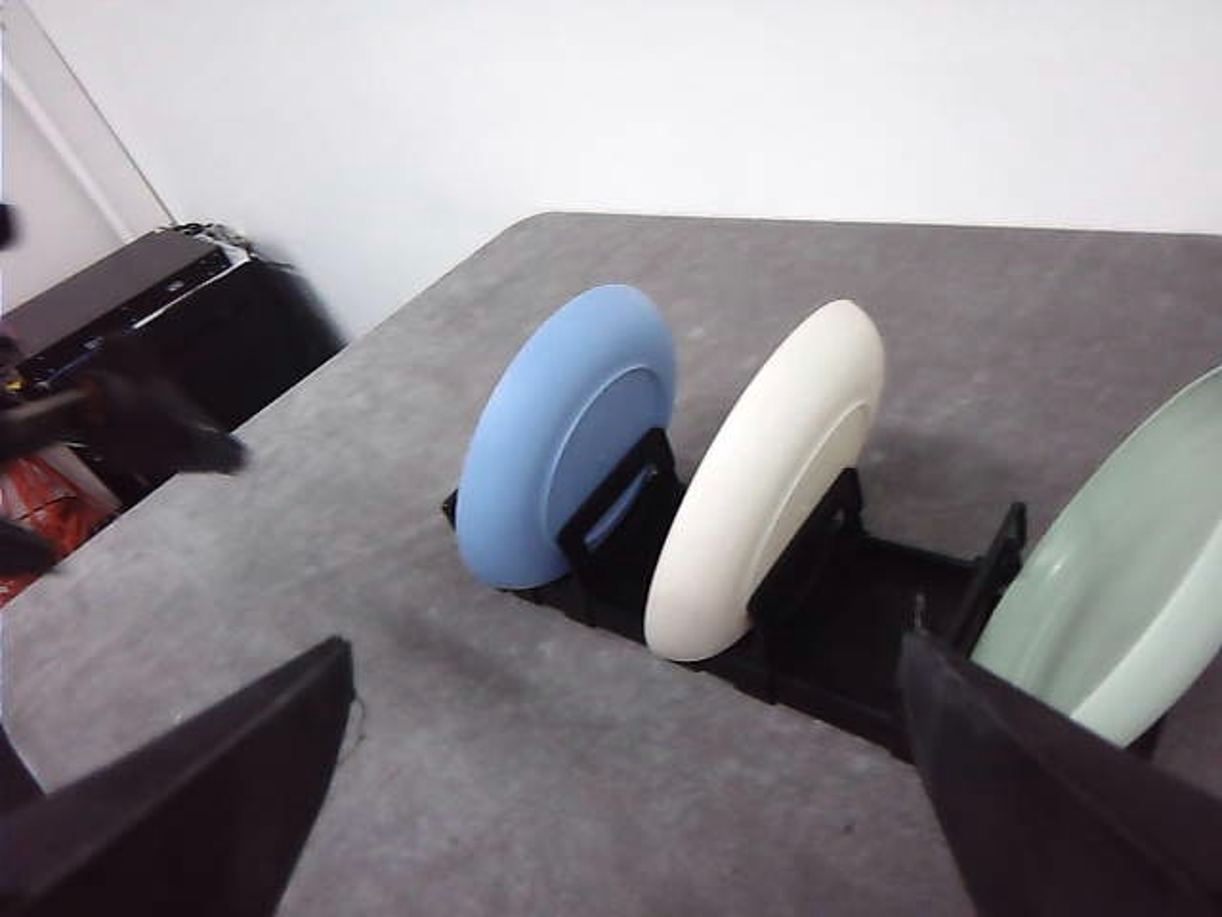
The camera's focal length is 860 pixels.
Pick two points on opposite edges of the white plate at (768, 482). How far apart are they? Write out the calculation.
True span ≈ 18.0 cm
Opposite edges: (653, 652), (870, 319)
Span in pixels = √((870 - 653)² + (652 - 319)²) = 397 px
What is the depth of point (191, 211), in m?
1.896
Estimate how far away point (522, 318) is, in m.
0.909
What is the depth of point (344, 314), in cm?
173.0
